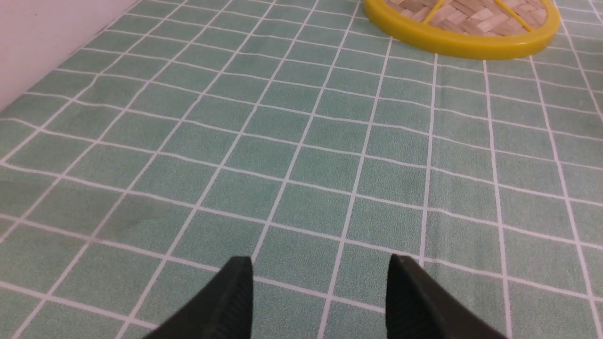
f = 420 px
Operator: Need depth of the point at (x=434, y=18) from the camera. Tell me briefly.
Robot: 46.8 cm from the camera.
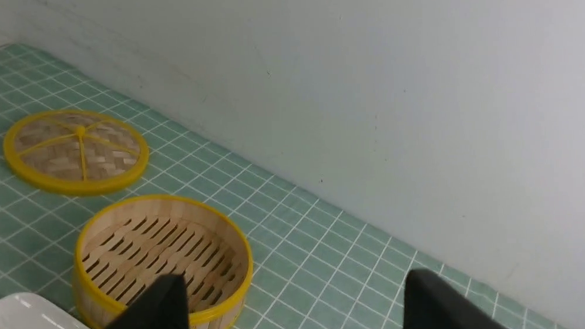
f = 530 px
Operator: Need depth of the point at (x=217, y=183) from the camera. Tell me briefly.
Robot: 93.5 cm from the camera.
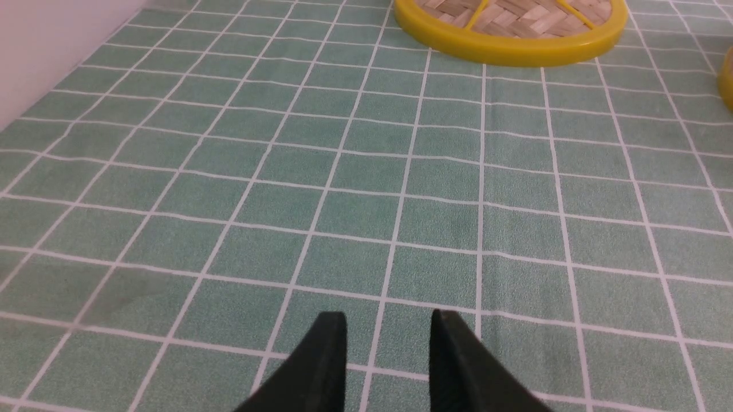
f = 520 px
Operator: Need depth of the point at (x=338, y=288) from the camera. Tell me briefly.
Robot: 28.1 cm from the camera.
